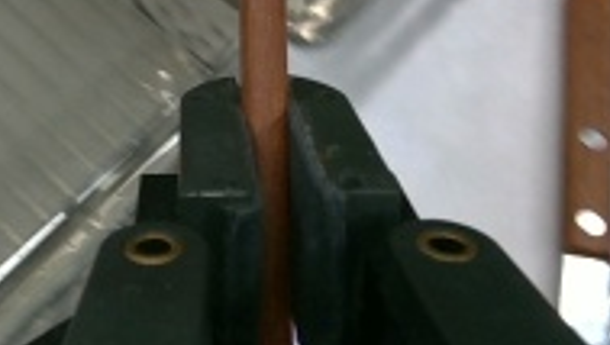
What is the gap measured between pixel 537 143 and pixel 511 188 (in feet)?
0.062

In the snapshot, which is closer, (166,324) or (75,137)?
(166,324)

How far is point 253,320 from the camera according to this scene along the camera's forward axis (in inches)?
3.16

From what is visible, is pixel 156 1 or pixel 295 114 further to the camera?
pixel 156 1

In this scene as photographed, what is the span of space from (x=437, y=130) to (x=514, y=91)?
3.2 centimetres

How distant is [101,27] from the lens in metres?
0.224

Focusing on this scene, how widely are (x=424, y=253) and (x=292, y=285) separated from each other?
0.082ft

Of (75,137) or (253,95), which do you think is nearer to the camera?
(253,95)

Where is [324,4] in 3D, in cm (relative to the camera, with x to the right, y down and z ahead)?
(0.6, -5.1, 21.3)

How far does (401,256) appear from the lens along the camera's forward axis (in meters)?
0.073

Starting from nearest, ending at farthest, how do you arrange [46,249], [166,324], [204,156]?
[166,324] < [204,156] < [46,249]

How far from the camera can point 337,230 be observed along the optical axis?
7.9cm

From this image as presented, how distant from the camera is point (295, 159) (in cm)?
9.2

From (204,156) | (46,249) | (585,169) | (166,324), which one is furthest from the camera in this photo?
(585,169)

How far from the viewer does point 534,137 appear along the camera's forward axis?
0.789 ft

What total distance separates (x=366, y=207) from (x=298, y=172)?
14mm

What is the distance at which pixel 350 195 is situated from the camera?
0.256ft

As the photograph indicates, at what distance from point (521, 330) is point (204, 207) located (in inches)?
1.32

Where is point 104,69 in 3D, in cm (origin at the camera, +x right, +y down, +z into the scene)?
(-6.5, -3.3, 22.0)

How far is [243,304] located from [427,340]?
2.3cm

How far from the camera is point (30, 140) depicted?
0.208m

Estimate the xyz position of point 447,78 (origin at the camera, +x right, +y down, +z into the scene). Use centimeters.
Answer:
(4.7, -3.2, 24.2)

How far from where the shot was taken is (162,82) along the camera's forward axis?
0.223m
